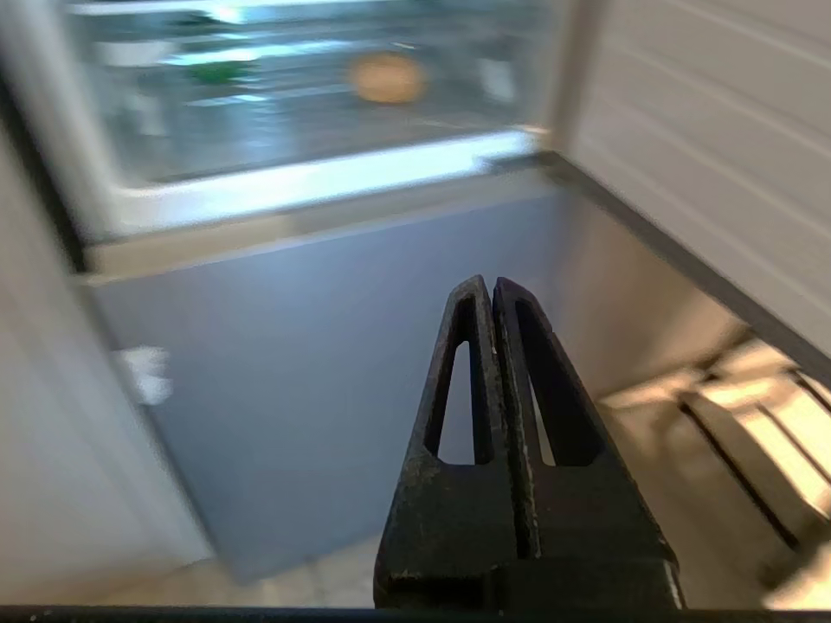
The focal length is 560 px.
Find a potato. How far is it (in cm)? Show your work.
Location: (388, 77)
Endpoints: (349, 78), (425, 78)
Span in pixels = 425 − 349 = 76 px
Real span ≈ 8.7 cm
Distance from the camera = focal length × real span ÷ span in pixels = 560 × 8.7 ÷ 76 = 64.1 cm
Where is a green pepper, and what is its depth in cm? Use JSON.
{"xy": [221, 73], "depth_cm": 54.8}
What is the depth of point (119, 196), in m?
0.571
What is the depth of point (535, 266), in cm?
80.5
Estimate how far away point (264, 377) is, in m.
0.723
